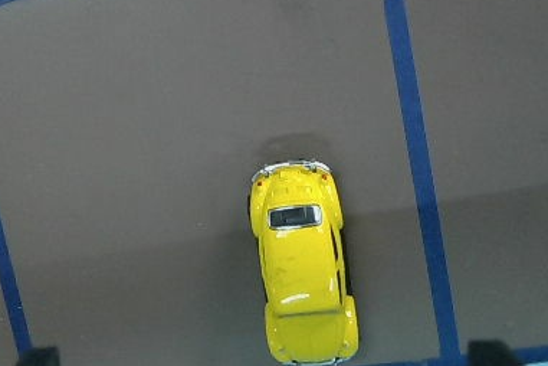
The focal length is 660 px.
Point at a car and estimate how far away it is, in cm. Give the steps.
Pixel: (295, 206)
Endpoints: (288, 162), (317, 364)
Size in pixels = sqrt((317 - 288)^2 + (364 - 162)^2) = 204 px
Actual size: about 10.6 cm
Depth = focal length * actual size / size in pixels = 660 * 10.6 / 204 = 34.3 cm
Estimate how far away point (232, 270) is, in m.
0.370
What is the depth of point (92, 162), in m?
0.371
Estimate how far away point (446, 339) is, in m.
0.358
